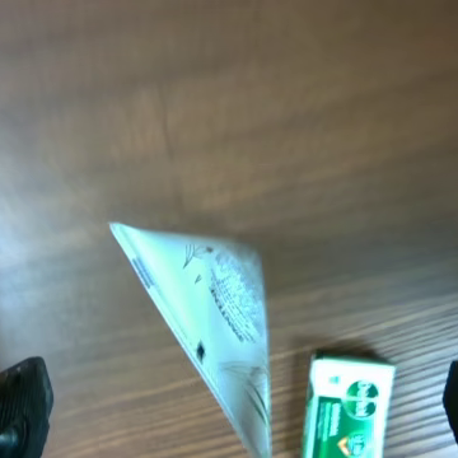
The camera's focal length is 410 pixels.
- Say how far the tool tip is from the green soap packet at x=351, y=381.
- The distance separating the green soap packet at x=351, y=381 from the fingertips is 22.1 cm.
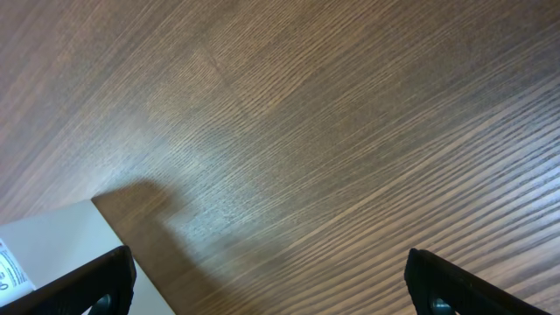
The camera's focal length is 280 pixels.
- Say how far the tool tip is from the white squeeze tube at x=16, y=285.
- The distance separating the white squeeze tube at x=16, y=285 from the fingertips is 30.3 cm.
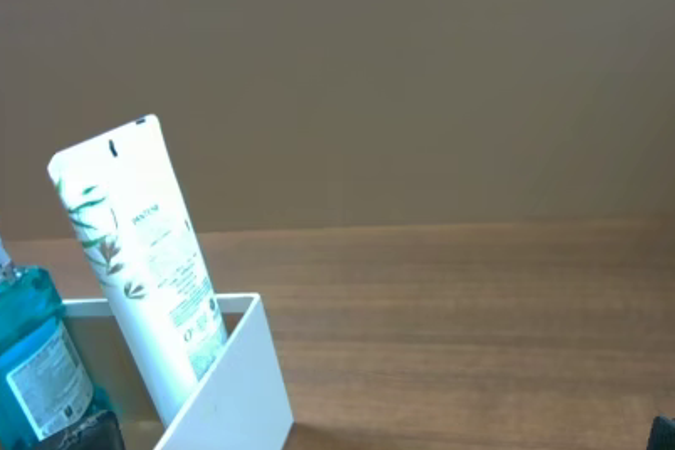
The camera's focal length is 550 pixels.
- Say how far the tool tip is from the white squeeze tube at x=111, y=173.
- The distance separating the white squeeze tube at x=111, y=173 from the fingertips is 21.3 cm.
